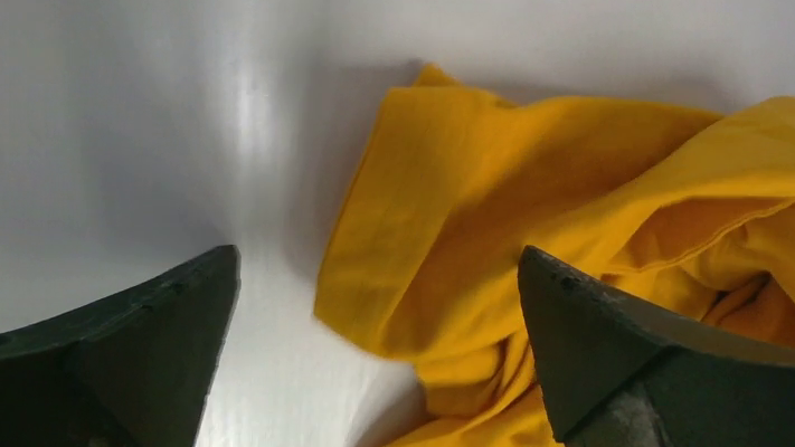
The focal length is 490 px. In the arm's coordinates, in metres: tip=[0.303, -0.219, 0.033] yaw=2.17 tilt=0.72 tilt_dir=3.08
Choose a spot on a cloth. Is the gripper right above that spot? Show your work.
Cloth: pixel (709, 232)
Going straight down, the gripper lands at: (355, 239)
Error right in the image: about 0.127 m
Error up in the image: about -0.008 m
Image right, in the arm's axes = (cos(yaw), sin(yaw)) = (cos(2.17), sin(2.17)) = (-0.564, 0.826)
Image up, in the arm's axes = (-sin(yaw), cos(yaw)) = (-0.826, -0.564)
Move = error right * image right + error up * image up = 0.127 * (-0.564, 0.826) + (-0.008) * (-0.826, -0.564) = (-0.065, 0.109) m
Target = tip + move = (0.303, -0.219) + (-0.065, 0.109) = (0.238, -0.110) m
Distance to move = sqrt((-0.065)^2 + 0.109^2) = 0.127 m
Lined up (within 0.02 m)? 0.127 >= 0.02, so no
